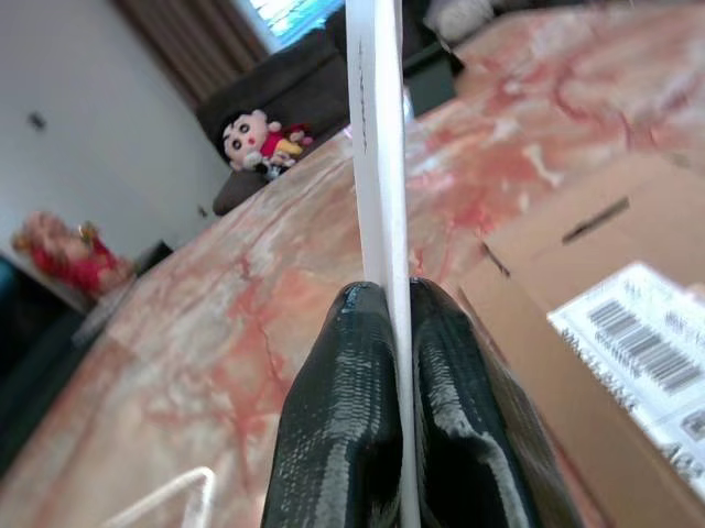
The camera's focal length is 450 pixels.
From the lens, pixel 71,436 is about 49.7 centimeters away.
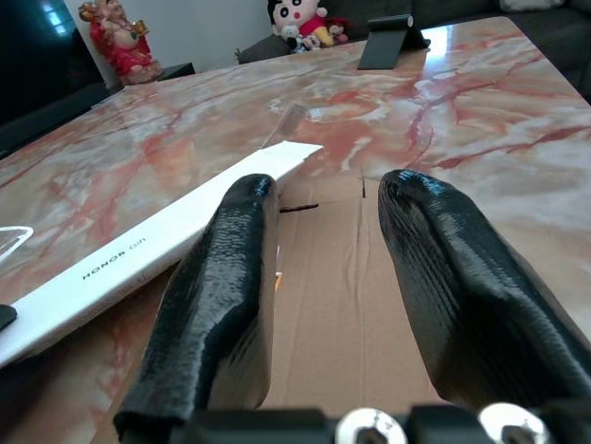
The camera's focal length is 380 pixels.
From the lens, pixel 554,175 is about 26.7 centimeters away.
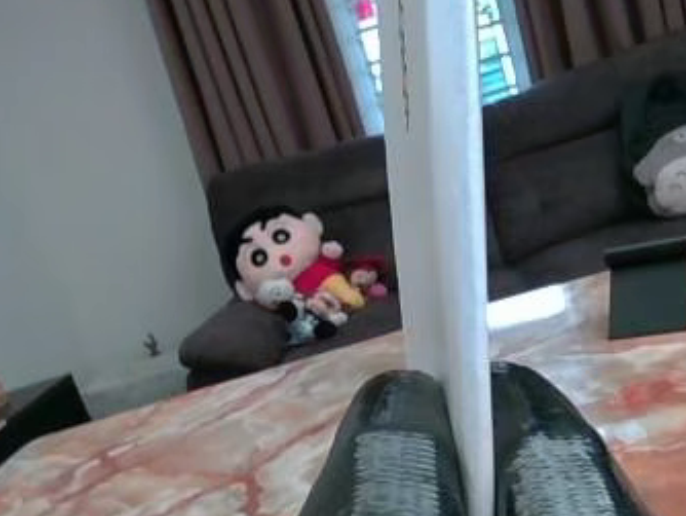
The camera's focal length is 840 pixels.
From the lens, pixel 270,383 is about 83.6 centimeters away.
